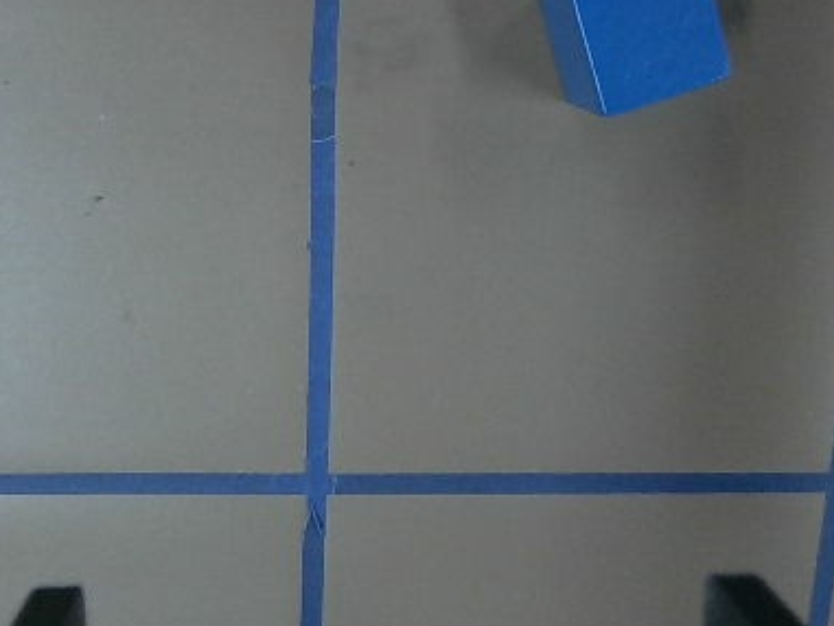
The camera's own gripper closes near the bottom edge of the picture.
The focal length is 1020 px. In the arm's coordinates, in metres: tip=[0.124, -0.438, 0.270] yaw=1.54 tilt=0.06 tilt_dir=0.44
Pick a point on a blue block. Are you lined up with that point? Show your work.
Blue block: at (638, 29)
Spot straight below the gripper: (325, 267)
Offset right in the picture: about 0.112 m
Offset up in the picture: about 0.094 m
Picture right, in the arm's axes = (cos(yaw), sin(yaw)) = (cos(1.54), sin(1.54)) = (0.031, 1.000)
Picture up, in the arm's axes = (-sin(yaw), cos(yaw)) = (-1.000, 0.031)
Move = offset right * picture right + offset up * picture up = 0.112 * (0.031, 1.000) + 0.094 * (-1.000, 0.031) = (-0.091, 0.115) m
New position = tip + move = (0.124, -0.438) + (-0.091, 0.115) = (0.033, -0.323) m
Distance to move = sqrt((-0.091)^2 + 0.115^2) = 0.147 m
Lined up (within 0.02 m)? 0.147 >= 0.02, so no
